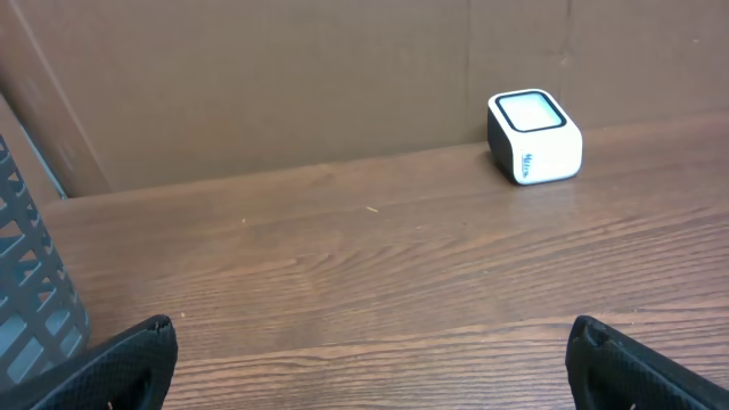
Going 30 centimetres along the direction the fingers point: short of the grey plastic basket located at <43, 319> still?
Nope.
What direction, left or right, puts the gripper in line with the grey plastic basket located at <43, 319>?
Left, as far as I can tell.
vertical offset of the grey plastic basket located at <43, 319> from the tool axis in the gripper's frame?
It's 10.6 centimetres down.
